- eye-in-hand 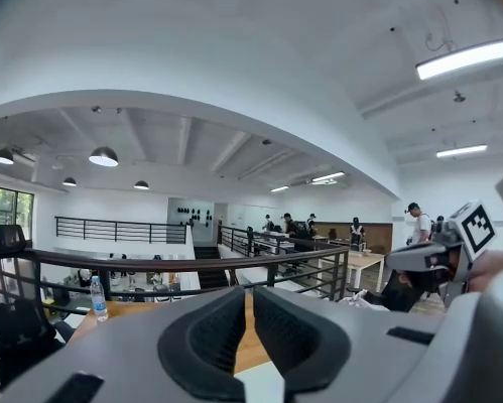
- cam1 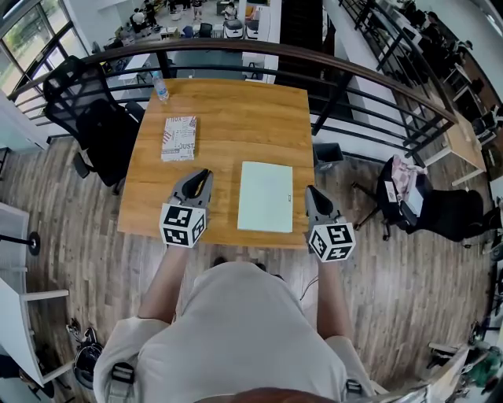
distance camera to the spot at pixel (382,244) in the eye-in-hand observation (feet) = 13.7
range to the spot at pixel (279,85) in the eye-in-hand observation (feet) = 4.8
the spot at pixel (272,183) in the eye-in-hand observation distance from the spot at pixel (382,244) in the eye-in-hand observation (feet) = 17.2
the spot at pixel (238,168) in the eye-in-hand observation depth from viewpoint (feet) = 20.9
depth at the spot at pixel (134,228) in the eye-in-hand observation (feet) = 17.5
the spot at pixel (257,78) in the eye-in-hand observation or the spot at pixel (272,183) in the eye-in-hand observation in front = spot at pixel (257,78) in the eye-in-hand observation
